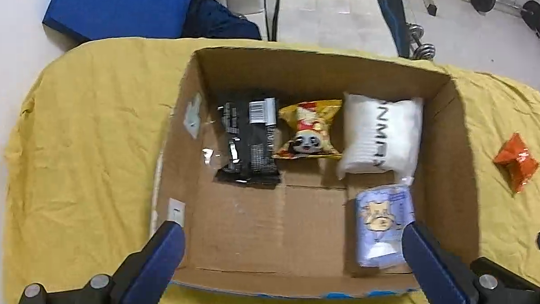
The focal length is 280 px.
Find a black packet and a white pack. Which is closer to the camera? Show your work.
Black packet: pixel (249, 141), depth ≈ 37.1 cm
White pack: pixel (380, 133), depth ≈ 32.0 cm
Compare the depths: 32.0 < 37.1
Answer: white pack
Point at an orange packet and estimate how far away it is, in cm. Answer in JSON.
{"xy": [517, 160], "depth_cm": 37.5}
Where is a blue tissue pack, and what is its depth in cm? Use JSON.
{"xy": [380, 227], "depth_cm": 31.2}
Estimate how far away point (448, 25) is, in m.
1.62
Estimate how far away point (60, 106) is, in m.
0.38
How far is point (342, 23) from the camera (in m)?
0.94
